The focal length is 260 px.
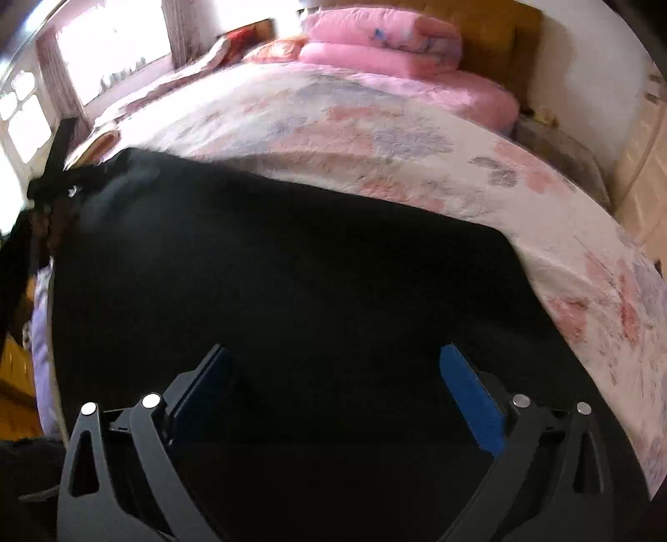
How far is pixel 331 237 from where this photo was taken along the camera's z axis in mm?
149

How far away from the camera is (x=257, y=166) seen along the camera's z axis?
21.6cm

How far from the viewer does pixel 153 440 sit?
4.4cm

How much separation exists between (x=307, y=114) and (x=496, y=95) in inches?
36.63

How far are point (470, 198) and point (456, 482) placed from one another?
19.5 centimetres

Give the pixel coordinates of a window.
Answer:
(104, 45)

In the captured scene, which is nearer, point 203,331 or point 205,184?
point 203,331

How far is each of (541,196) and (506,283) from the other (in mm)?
141

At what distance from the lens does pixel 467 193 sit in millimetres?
185

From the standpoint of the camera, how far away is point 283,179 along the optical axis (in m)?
0.202

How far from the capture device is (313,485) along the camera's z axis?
8.4 cm

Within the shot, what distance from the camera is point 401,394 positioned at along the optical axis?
0.107 meters

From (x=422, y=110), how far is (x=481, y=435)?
1.171ft

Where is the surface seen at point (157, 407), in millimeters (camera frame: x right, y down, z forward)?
(-56, 41, 58)

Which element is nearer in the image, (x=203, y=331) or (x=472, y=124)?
(x=203, y=331)

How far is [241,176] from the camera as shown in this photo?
0.183 m

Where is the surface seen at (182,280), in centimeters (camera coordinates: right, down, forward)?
(-9.5, 0.3, 14.0)
